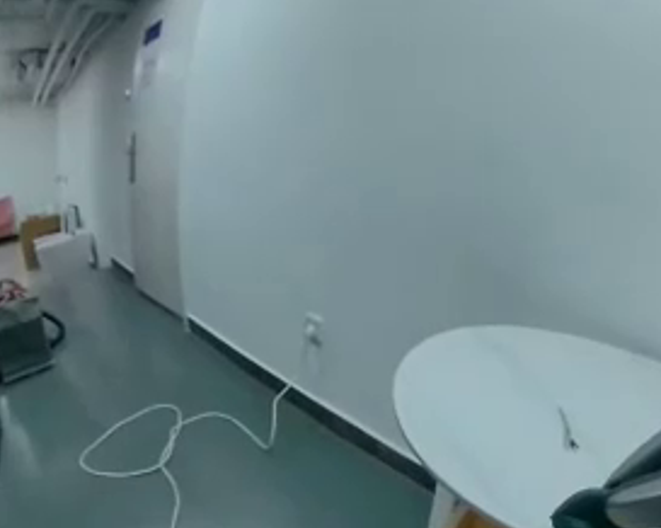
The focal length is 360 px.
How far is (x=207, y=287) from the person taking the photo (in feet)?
6.915

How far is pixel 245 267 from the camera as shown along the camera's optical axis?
5.779 ft

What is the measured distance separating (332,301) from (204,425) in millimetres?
758

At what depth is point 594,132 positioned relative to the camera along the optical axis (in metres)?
0.669

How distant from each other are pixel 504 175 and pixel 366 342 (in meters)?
0.687

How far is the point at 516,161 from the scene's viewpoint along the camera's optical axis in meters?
0.807

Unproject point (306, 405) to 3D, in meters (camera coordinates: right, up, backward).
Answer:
(-0.128, -0.585, -1.542)

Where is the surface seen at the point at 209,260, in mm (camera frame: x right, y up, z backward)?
(-615, 34, -2037)

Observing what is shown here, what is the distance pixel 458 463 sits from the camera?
0.285 m

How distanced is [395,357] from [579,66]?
0.930m

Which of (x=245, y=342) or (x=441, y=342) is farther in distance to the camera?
(x=245, y=342)

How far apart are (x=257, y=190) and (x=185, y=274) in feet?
3.127

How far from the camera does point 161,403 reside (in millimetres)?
1647

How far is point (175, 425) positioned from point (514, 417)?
1502mm

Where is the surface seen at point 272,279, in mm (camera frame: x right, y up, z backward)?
(-236, -60, -1607)

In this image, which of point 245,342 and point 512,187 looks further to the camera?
point 245,342

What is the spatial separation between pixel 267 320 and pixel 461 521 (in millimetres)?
1399

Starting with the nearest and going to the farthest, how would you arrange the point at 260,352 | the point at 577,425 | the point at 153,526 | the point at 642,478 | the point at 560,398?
the point at 642,478
the point at 577,425
the point at 560,398
the point at 153,526
the point at 260,352

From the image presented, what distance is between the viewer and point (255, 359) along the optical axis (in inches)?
72.09

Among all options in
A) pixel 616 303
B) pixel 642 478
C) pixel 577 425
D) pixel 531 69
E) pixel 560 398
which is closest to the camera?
pixel 642 478

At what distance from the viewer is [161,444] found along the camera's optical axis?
1372mm

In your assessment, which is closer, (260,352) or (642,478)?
(642,478)

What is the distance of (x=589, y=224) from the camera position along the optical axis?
0.681 metres
